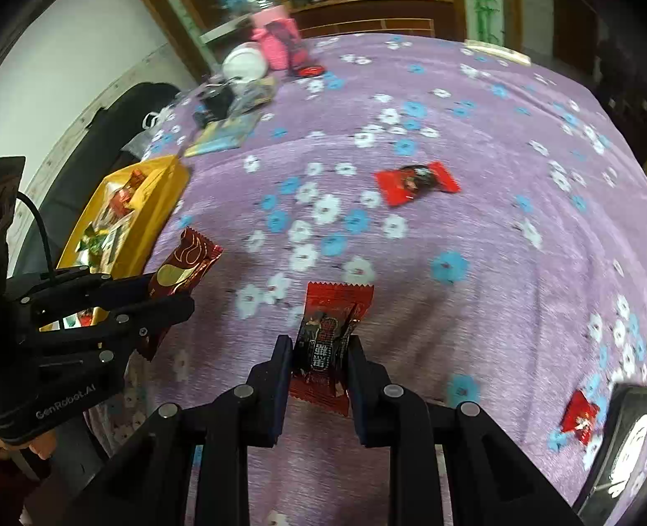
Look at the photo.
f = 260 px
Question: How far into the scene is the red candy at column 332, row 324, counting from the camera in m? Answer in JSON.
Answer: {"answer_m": 0.117}

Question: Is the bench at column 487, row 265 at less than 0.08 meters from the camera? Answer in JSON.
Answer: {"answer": false}

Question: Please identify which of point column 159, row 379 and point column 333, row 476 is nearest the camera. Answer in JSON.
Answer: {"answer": "point column 333, row 476"}

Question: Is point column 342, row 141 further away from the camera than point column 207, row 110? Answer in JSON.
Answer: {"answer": false}

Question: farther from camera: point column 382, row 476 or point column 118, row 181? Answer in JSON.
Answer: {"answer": "point column 118, row 181"}

